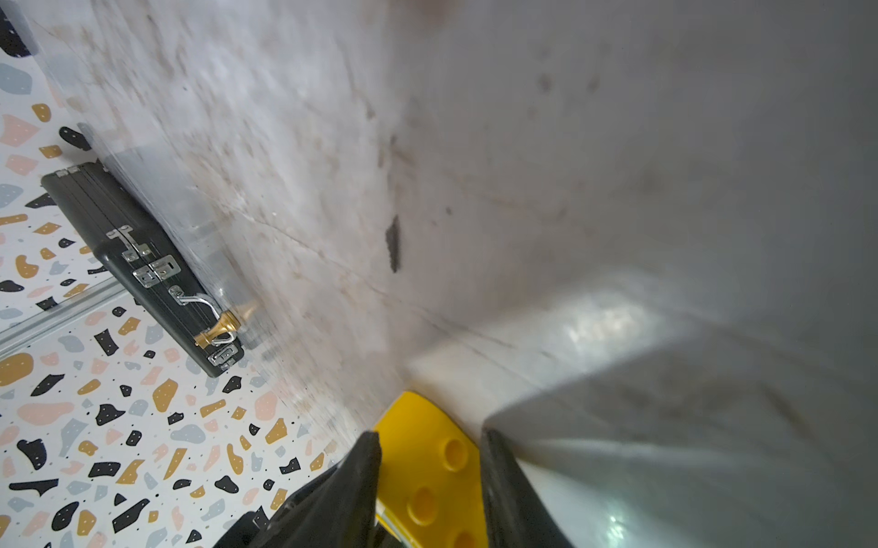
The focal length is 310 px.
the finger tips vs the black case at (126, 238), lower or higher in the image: Lower.
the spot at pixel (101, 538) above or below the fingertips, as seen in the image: Below.
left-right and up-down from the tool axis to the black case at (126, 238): Left: 35 cm and down: 4 cm.
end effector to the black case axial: 26 cm.
